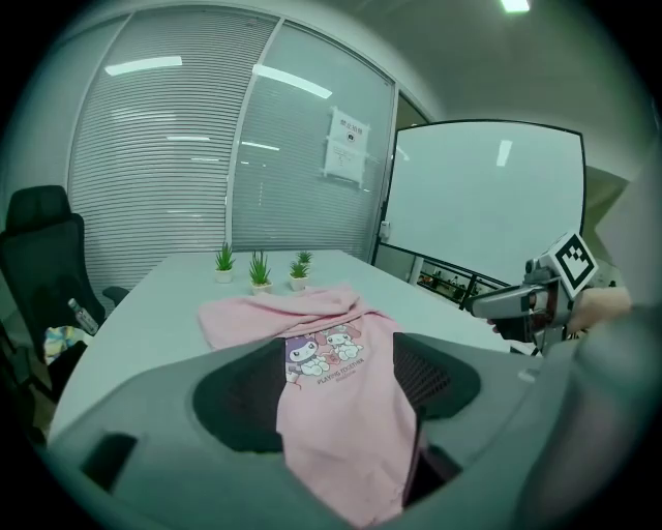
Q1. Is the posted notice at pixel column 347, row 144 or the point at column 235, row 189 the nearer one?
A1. point at column 235, row 189

